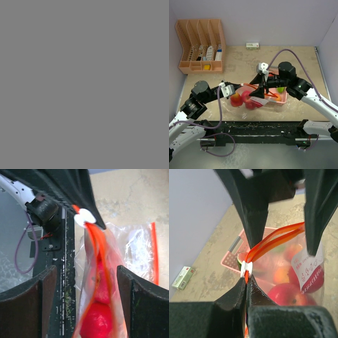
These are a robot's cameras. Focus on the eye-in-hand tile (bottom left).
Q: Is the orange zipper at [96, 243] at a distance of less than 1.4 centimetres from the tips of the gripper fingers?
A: no
